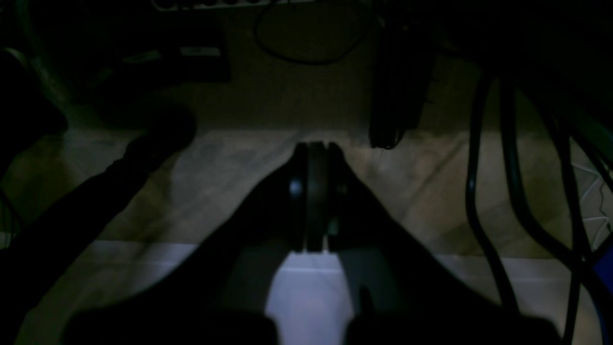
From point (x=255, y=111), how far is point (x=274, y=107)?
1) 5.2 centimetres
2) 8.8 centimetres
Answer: 1)
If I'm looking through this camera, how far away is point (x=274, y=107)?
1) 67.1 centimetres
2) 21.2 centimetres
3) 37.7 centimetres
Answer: 1)
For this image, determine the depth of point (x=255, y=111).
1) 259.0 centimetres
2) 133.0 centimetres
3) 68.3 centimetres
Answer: 3)
